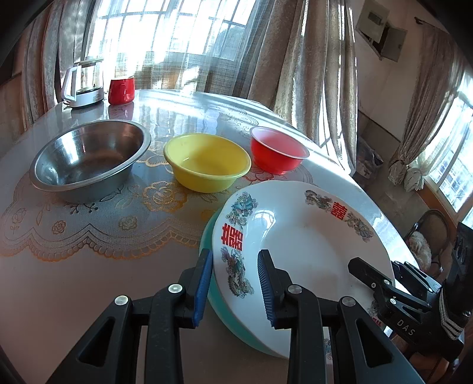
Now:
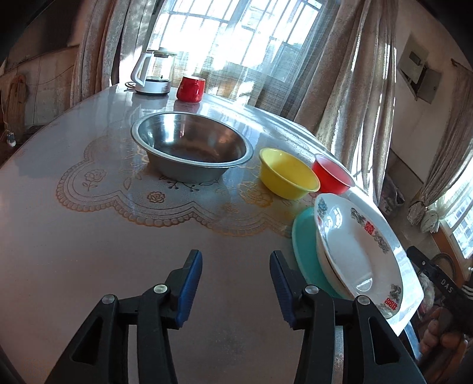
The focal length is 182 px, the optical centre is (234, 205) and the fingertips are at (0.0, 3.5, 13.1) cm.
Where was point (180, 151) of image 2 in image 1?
[90, 166]
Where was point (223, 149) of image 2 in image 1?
[126, 150]
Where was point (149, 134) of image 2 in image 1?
[46, 167]
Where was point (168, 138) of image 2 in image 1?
[73, 158]
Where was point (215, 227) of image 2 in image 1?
[107, 252]
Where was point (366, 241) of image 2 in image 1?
[335, 231]
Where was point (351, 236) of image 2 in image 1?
[309, 229]
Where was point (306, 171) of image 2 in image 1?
[236, 153]
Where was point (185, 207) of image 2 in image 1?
[81, 233]
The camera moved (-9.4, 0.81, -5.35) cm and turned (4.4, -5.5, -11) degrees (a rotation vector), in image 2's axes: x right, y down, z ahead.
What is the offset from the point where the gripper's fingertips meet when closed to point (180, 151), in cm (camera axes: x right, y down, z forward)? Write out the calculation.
Match in image 1: (90, 166)
Lens distortion: too large to triangulate
Depth by eye: about 27.3 cm
Right of the camera: about -8.7 cm
Down from the camera: about -8.7 cm
From the fingertips = (right, down, depth) - fingertips = (-8.7, -8.7, 27.3) - (0.0, 3.5, 13.1) = (-8.7, -12.2, 14.2) cm
Would closing now pinch that exact spot? no
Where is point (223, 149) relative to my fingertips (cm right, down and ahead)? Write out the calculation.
Match in image 1: (126, 150)
Lens distortion: too large to triangulate
Depth by eye: about 28.7 cm
Right of the camera: about -1.8 cm
Down from the camera: about -9.1 cm
From the fingertips = (right, down, depth) - fingertips = (-1.8, -9.1, 28.7) - (0.0, 3.5, 13.1) = (-1.8, -12.6, 15.6) cm
Would closing now pinch that exact spot? no
